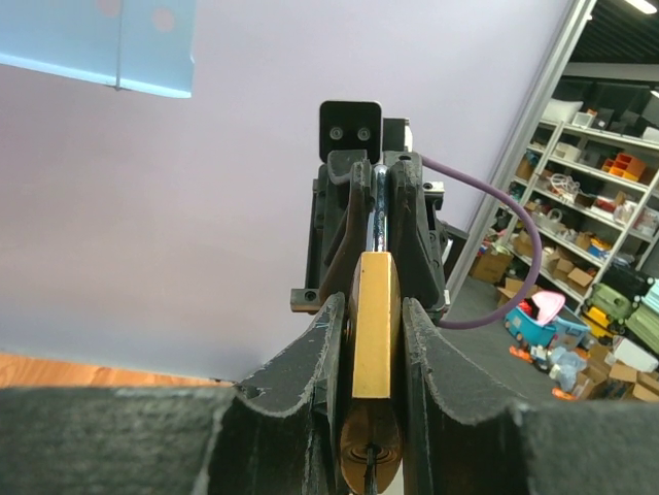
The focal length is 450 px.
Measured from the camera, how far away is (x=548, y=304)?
11.982ft

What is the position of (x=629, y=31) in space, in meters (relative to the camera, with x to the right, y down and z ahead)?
(2.849, -2.058, 3.925)

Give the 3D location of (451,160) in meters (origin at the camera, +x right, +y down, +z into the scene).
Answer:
(0.216, -0.154, 0.770)

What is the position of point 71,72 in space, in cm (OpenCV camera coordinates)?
(-20.5, -14.0, 37.9)

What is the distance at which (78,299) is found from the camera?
2.432ft

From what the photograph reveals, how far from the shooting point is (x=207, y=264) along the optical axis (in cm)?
76.1

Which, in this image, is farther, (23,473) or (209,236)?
(209,236)

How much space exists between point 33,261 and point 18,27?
43.3 centimetres

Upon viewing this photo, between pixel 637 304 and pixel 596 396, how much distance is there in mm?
1031

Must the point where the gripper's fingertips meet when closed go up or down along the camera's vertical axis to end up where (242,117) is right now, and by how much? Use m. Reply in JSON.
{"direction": "up", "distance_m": 0.212}

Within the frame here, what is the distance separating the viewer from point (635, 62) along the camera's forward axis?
4350mm

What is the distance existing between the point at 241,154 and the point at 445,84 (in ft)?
1.140

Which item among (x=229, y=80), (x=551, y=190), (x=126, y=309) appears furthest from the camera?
(x=551, y=190)

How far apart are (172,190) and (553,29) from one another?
0.676 metres

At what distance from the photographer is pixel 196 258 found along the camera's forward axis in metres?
0.753

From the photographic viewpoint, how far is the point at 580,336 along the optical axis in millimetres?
3533

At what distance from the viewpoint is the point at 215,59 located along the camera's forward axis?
0.644 metres

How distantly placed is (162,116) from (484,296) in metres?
4.270

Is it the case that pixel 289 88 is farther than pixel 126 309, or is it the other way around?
pixel 126 309

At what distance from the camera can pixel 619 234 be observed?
12.983 feet

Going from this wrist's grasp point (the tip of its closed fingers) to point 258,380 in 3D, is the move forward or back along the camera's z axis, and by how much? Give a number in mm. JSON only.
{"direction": "back", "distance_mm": 65}

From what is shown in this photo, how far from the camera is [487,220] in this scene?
791mm

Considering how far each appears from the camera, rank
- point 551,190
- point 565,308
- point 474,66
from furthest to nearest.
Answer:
point 551,190 > point 565,308 > point 474,66

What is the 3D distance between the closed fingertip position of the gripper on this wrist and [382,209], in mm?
33

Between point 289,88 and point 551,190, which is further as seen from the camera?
point 551,190

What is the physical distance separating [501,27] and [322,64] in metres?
0.302

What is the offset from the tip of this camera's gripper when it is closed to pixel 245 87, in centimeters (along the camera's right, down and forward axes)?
(-13.5, -25.2, 51.7)
